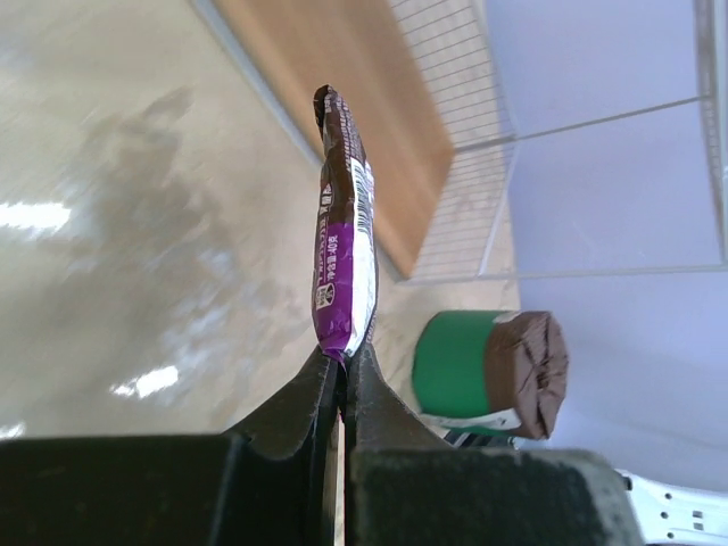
### How far does pixel (19, 162) lie from the point of view of this shot?
[1] 4 inches
[2] 7 inches
[3] 13 inches
[2] 7 inches

### How far does pixel (527, 44) lie from the point of view of this shot?
[1] 26 inches
[2] 12 inches
[1] 26 inches

### How far does pixel (408, 156) lie from the point of view of this shot?
[1] 28 inches
[2] 10 inches
[3] 17 inches
[3] 17 inches

### How far does pixel (69, 163) lie from the point of view of this shot?
[1] 13 inches
[2] 21 inches
[3] 5 inches
[4] 8 inches
[4] 8 inches

### How far does pixel (414, 288) lie from the point of view of this shot?
[1] 17 inches
[2] 12 inches
[3] 8 inches
[1] 17 inches

### How far does pixel (262, 246) lie from the point of view of this shot?
[1] 6 inches
[2] 41 inches
[3] 11 inches
[4] 21 inches
[3] 11 inches

### Find the depth of pixel (465, 233).
[1] 21 inches
[2] 39 inches
[1] 21 inches

### How much distance lies between pixel (69, 163) and pixel (527, 44), point to point?
[1] 14 inches
[2] 8 inches
[3] 26 inches
[4] 4 inches
[3] 26 inches

